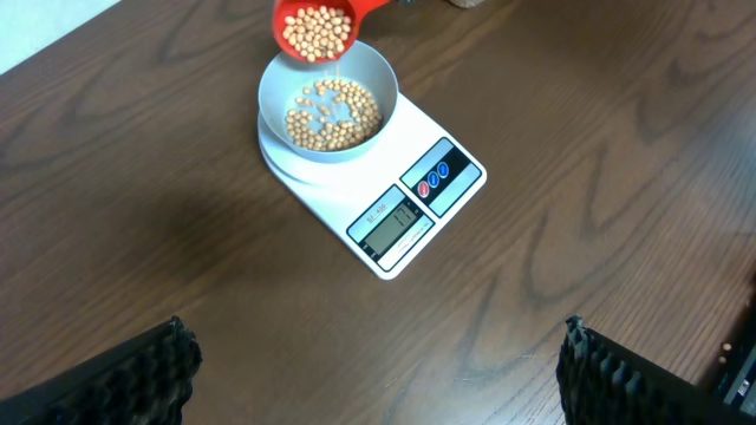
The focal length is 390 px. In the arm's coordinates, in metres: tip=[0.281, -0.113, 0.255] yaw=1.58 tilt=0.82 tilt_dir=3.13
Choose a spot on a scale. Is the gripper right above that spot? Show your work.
Scale: pixel (386, 195)
Spot straight below the gripper: (372, 354)
Offset right in the image: about 0.011 m
Offset up in the image: about 0.143 m
Image right, in the arm's axes = (cos(yaw), sin(yaw)) = (cos(1.58), sin(1.58)) = (-0.009, 1.000)
Image up, in the arm's axes = (-sin(yaw), cos(yaw)) = (-1.000, -0.009)
Move = offset right * image right + offset up * image up = 0.011 * (-0.009, 1.000) + 0.143 * (-1.000, -0.009) = (-0.143, 0.010) m
New position = tip + move = (0.281, -0.113) + (-0.143, 0.010) = (0.138, -0.103) m
Length of the move = sqrt((-0.143)^2 + 0.010^2) = 0.143 m
Lined up (within 0.02 m)? 0.143 >= 0.02, so no
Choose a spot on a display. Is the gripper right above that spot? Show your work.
Display: pixel (403, 217)
Spot straight below the gripper: (372, 354)
Offset right in the image: about 0.027 m
Offset up in the image: about 0.122 m
Image right, in the arm's axes = (cos(yaw), sin(yaw)) = (cos(1.58), sin(1.58)) = (-0.009, 1.000)
Image up, in the arm's axes = (-sin(yaw), cos(yaw)) = (-1.000, -0.009)
Move = offset right * image right + offset up * image up = 0.027 * (-0.009, 1.000) + 0.122 * (-1.000, -0.009) = (-0.122, 0.026) m
New position = tip + move = (0.281, -0.113) + (-0.122, 0.026) = (0.159, -0.087) m
Length of the move = sqrt((-0.122)^2 + 0.026^2) = 0.125 m
Lined up (within 0.02 m)? 0.125 >= 0.02, so no
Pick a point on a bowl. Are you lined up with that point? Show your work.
Bowl: pixel (360, 66)
Spot straight below the gripper: (372, 354)
Offset right in the image: about -0.015 m
Offset up in the image: about 0.254 m
Image right, in the arm's axes = (cos(yaw), sin(yaw)) = (cos(1.58), sin(1.58)) = (-0.009, 1.000)
Image up, in the arm's axes = (-sin(yaw), cos(yaw)) = (-1.000, -0.009)
Move = offset right * image right + offset up * image up = -0.015 * (-0.009, 1.000) + 0.254 * (-1.000, -0.009) = (-0.254, -0.017) m
New position = tip + move = (0.281, -0.113) + (-0.254, -0.017) = (0.027, -0.130) m
Length of the move = sqrt((-0.254)^2 + (-0.017)^2) = 0.255 m
Lined up (within 0.02 m)? 0.255 >= 0.02, so no
